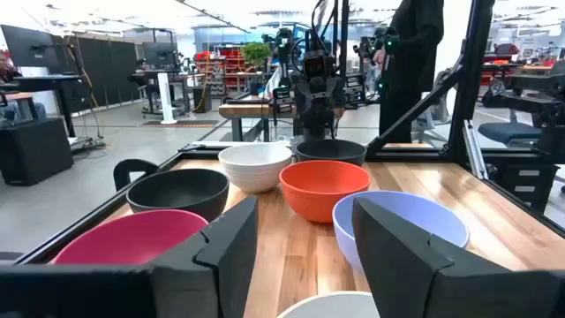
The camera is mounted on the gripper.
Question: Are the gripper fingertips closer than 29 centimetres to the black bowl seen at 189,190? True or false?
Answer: false

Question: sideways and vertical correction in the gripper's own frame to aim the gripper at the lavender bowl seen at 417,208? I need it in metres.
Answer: Aligning the claw with the lavender bowl seen at 417,208 in the gripper frame takes 0.168 metres to the right and 0.136 metres down.

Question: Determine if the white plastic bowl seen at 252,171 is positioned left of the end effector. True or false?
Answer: true

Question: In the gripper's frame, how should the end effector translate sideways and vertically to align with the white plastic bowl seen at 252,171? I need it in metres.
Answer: You'd move 0.073 metres to the left and 0.147 metres down.

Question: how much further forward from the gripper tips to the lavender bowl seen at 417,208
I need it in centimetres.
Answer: Something like 24.4 centimetres.

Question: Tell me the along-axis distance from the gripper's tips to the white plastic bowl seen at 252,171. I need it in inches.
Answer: Around 15.9 inches forward.

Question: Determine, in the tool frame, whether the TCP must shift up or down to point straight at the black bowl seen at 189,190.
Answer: For pointing at the black bowl seen at 189,190, the required vertical shift in the tool frame is down.

